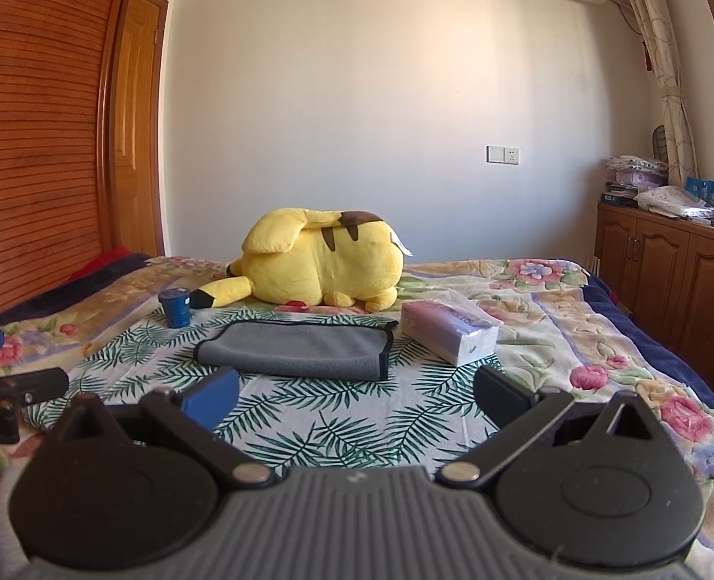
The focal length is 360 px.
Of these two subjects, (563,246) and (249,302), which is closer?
(249,302)

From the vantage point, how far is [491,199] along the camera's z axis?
1.622 m

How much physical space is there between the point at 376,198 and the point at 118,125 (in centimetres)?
140.3

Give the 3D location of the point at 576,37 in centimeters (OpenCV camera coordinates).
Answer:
(117.8, -134.9, 126.0)

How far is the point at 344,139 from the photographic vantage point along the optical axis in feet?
5.353

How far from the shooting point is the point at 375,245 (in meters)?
0.760

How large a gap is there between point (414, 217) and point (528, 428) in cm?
170.3

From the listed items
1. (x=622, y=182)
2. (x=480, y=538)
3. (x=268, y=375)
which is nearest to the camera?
(x=480, y=538)

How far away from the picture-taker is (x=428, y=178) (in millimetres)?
1640

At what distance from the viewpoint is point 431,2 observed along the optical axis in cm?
133.9

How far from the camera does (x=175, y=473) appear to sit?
0.052 m

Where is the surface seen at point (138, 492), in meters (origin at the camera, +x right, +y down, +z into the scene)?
(-0.037, 0.035, 0.045)

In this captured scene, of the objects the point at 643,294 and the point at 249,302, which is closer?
the point at 249,302

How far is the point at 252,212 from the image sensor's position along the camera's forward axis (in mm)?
1807

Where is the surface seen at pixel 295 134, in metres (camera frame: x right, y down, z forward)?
(-0.312, -0.781, 1.648)

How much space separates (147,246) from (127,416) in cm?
201.3

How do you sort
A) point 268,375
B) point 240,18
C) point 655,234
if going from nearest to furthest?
point 268,375, point 655,234, point 240,18

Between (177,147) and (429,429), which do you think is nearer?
(429,429)

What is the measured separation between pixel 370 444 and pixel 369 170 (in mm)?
1515

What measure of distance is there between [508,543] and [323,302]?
767 millimetres

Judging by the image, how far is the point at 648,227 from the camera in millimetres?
1089

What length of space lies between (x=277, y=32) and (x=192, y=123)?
688 mm

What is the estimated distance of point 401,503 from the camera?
0.161 feet
